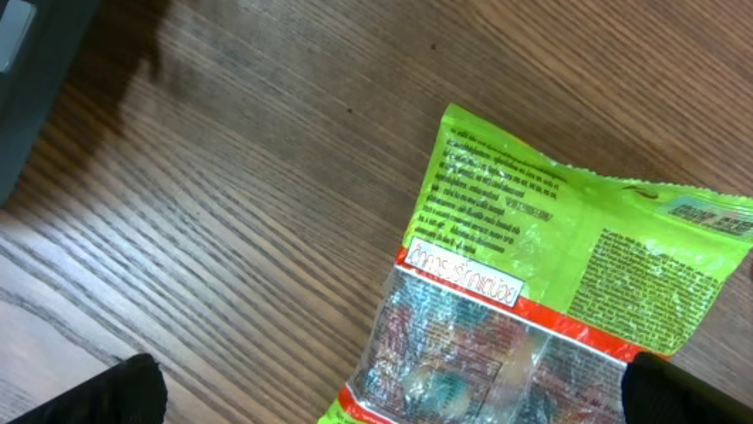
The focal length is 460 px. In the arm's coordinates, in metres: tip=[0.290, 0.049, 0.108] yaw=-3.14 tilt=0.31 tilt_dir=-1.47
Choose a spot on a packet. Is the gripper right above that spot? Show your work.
Packet: at (563, 263)
Spot straight below the gripper: (402, 259)
Error right in the picture: about 0.066 m
Error up in the picture: about 0.002 m
Picture right, in the arm's axes = (cos(yaw), sin(yaw)) = (cos(-3.14), sin(-3.14)) = (-1.000, -0.002)
Picture up, in the arm's axes = (-sin(yaw), cos(yaw)) = (0.002, -1.000)
Move = error right * picture right + error up * picture up = 0.066 * (-1.000, -0.002) + 0.002 * (0.002, -1.000) = (-0.066, -0.002) m
New position = tip + move = (0.290, 0.049) + (-0.066, -0.002) = (0.224, 0.047) m
Distance to move = sqrt((-0.066)^2 + (-0.002)^2) = 0.066 m
Lined up (within 0.02 m)? 0.066 >= 0.02, so no
